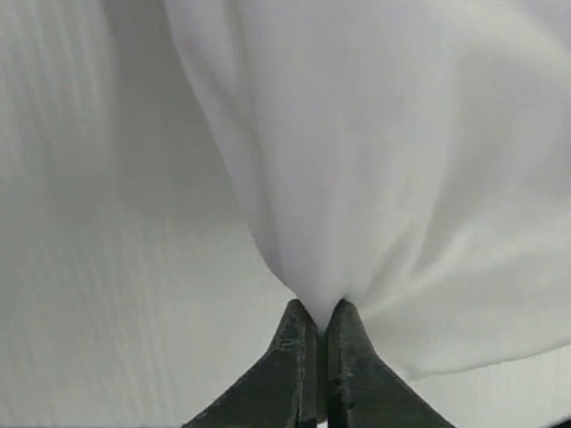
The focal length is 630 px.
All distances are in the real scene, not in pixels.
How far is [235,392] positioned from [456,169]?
92 mm

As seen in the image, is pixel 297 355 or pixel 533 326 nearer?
pixel 297 355

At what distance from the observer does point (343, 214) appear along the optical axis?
135 millimetres

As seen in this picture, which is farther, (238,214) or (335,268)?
(238,214)

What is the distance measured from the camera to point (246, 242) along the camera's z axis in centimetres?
20.2

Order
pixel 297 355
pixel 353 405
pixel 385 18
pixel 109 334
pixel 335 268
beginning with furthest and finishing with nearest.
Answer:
pixel 109 334, pixel 385 18, pixel 335 268, pixel 297 355, pixel 353 405

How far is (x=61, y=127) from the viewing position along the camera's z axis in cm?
17.1

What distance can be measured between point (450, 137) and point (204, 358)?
110 mm

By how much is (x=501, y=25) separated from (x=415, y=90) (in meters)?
0.039

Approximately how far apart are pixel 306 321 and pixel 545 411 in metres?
0.223

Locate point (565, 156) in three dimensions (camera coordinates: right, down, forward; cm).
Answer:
(7.8, -1.6, 17.0)

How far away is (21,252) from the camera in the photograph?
178mm

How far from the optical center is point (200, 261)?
0.199 metres

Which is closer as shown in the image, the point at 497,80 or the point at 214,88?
the point at 214,88

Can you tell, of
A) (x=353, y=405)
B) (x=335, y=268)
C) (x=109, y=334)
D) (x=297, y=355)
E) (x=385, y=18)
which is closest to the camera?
(x=353, y=405)

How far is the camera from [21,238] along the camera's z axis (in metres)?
0.176

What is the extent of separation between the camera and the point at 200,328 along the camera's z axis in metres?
0.207

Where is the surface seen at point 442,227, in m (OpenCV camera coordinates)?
(0.039, 0.003, 0.153)

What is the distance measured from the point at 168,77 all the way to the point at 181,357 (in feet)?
0.295

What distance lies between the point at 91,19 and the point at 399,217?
3.66 inches

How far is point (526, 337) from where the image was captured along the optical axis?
0.528 feet

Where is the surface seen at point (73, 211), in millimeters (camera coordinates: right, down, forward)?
(-59, 0, 180)

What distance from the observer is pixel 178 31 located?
6.02 inches
